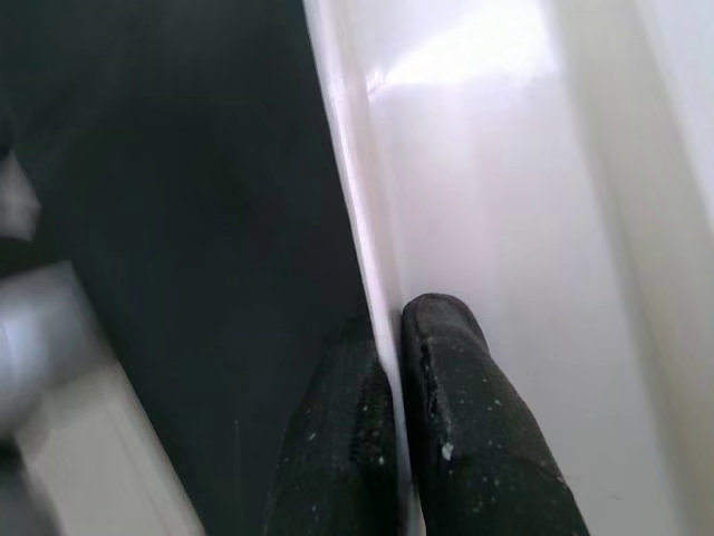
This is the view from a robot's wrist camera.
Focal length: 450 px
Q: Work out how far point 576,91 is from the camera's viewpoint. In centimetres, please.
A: 12.0 centimetres, roughly.
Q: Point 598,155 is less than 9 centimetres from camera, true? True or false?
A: false
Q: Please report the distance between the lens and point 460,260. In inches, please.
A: Depth: 4.7 inches.
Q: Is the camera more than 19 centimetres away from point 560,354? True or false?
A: false
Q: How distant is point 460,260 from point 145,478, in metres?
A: roughly 0.163 metres
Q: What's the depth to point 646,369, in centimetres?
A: 11.0 centimetres from the camera.
